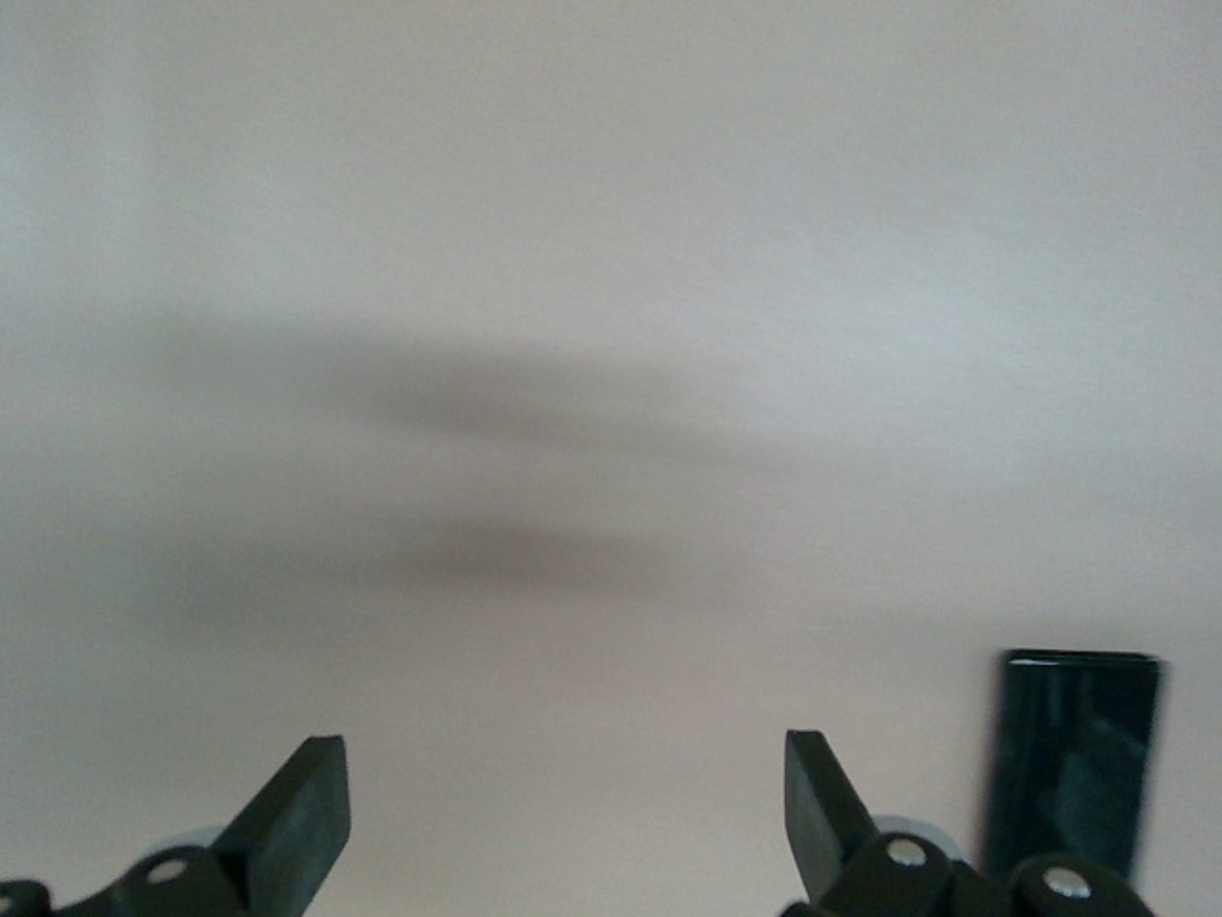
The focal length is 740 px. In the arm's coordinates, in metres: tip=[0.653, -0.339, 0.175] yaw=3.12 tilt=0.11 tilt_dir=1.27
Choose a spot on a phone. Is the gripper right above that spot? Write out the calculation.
Phone: pixel (1075, 711)
Going straight down, the gripper lands at: (606, 525)
Error right in the image ≈ 0.219 m
Error up in the image ≈ -0.088 m
Image right, in the arm's axes = (cos(yaw), sin(yaw)) = (cos(3.12), sin(3.12)) = (-1.000, 0.022)
Image up, in the arm's axes = (-sin(yaw), cos(yaw)) = (-0.022, -1.000)
Move = error right · image right + error up · image up = 0.219 · (-1.000, 0.022) + (-0.088) · (-0.022, -1.000) = (-0.217, 0.093) m
New position = tip + move = (0.653, -0.339) + (-0.217, 0.093) = (0.436, -0.246) m
Distance to move = √((-0.217)² + 0.093²) = 0.236 m
Lined up (within 0.02 m)? 0.236 ≥ 0.02, so no
